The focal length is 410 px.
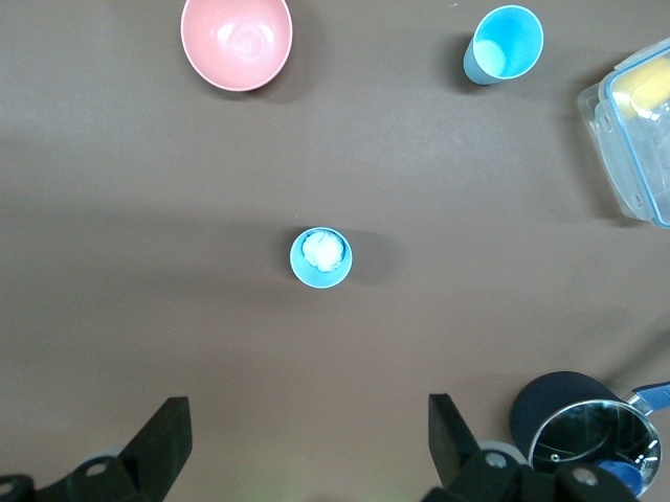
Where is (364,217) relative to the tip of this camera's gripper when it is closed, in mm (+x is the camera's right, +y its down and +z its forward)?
(49, -110, 404)

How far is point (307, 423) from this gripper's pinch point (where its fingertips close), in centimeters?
51.6

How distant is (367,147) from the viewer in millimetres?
548

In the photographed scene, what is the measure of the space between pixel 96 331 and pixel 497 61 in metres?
0.690

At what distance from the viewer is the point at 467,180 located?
55.1 cm

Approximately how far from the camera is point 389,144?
546 mm

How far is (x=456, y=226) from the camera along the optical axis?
56.4cm

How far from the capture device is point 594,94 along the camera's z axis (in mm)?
497

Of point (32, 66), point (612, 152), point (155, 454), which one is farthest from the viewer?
point (32, 66)

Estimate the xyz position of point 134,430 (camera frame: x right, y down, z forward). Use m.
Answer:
(-0.329, 0.288, 0.650)

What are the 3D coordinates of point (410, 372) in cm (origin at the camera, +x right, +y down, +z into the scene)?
(11.1, 18.2, 61.1)

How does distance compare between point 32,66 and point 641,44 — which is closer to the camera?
point 641,44

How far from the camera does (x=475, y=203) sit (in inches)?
21.91

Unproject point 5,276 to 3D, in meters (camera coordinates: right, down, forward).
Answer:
(-0.501, 0.036, 0.606)

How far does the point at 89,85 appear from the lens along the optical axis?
54.6 centimetres

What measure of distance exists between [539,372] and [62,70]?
2.630ft

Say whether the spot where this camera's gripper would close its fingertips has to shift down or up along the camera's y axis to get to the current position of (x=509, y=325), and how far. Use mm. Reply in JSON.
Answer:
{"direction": "down", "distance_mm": 47}

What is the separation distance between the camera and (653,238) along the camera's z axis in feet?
1.823

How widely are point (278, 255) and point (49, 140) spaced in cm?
35.9

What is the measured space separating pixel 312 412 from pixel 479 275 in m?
0.330

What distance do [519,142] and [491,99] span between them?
2.70 inches

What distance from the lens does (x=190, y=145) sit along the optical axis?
558mm

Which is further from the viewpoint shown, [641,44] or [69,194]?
[69,194]

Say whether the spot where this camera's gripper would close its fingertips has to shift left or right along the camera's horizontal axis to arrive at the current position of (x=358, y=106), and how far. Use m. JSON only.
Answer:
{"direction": "right", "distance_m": 0.039}

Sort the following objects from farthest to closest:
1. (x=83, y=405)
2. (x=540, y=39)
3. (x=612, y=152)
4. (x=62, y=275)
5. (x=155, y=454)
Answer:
(x=83, y=405) → (x=62, y=275) → (x=612, y=152) → (x=540, y=39) → (x=155, y=454)

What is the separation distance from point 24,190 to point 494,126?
2.186ft

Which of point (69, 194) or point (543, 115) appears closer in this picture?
point (543, 115)
